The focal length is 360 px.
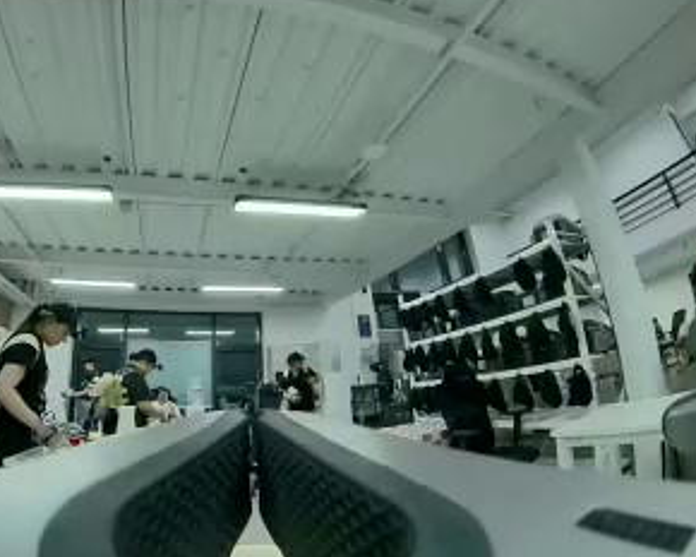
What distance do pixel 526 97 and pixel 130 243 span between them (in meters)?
4.66

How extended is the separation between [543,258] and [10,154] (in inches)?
174.45

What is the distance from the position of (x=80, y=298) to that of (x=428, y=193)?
4956 millimetres

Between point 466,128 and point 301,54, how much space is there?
1672 millimetres

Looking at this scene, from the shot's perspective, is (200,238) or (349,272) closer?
(200,238)

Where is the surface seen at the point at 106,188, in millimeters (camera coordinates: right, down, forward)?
(-1826, -677, 2310)

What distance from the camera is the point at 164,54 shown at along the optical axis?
1718 millimetres

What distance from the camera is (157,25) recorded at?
1.52 meters

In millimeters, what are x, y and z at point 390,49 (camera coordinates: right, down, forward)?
(326, -1429, 2078)

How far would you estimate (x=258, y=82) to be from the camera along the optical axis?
2129 mm

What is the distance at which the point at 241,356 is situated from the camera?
520.1 centimetres

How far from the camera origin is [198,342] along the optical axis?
4990 mm

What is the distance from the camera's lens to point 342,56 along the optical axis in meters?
2.07

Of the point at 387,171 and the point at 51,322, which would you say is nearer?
the point at 51,322

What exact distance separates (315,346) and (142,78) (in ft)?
14.27

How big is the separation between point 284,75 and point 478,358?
113.03 inches

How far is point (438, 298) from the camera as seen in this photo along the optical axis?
3.77 m

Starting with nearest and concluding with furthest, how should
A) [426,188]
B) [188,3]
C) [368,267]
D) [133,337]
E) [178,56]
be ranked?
[188,3], [178,56], [426,188], [133,337], [368,267]

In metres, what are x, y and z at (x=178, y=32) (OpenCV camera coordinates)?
(-0.893, -1.397, 1.608)

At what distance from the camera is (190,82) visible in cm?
199.0

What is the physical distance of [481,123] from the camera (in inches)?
118.11

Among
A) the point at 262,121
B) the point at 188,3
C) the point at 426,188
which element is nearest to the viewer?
the point at 188,3

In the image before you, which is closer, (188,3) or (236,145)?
(188,3)
